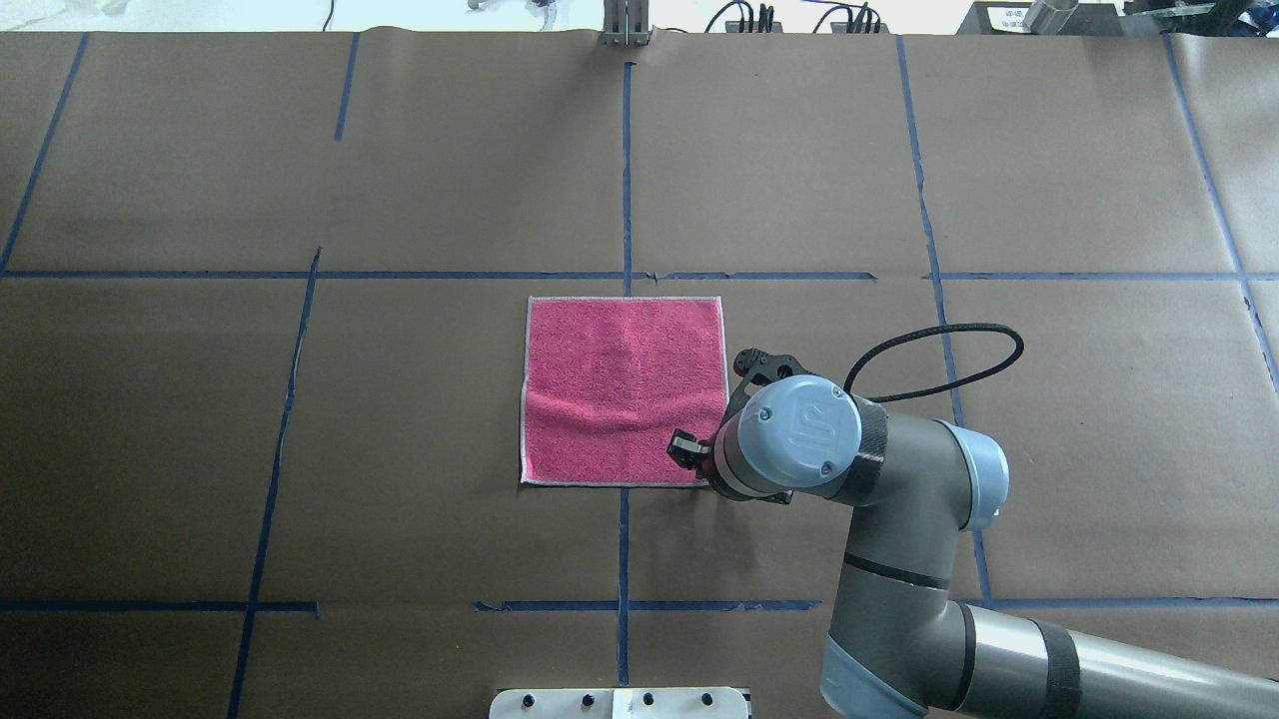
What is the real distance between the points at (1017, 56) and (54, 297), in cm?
135.3
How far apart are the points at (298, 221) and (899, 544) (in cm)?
83.4
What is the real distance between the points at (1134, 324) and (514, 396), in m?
0.783
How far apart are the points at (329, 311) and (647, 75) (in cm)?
55.2
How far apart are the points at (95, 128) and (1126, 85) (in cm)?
147.0
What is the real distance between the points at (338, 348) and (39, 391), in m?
0.347
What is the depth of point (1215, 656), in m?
0.742
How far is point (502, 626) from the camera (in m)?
0.748
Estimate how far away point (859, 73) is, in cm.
102.1
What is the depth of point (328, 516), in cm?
78.7
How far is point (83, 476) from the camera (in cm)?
79.5
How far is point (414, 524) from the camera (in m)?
0.785
